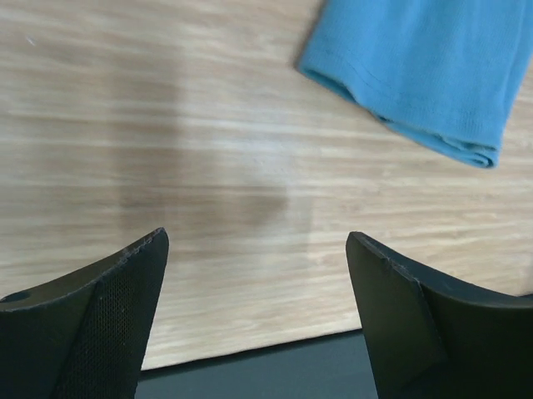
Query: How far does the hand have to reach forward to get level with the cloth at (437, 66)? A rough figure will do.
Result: Along the gripper's pointing direction, the cloth at (437, 66) lies ahead of the fingertips by 10 centimeters.
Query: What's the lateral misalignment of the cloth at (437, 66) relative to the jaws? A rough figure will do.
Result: Laterally, the cloth at (437, 66) lies away from the gripper tips by 10 centimeters right.
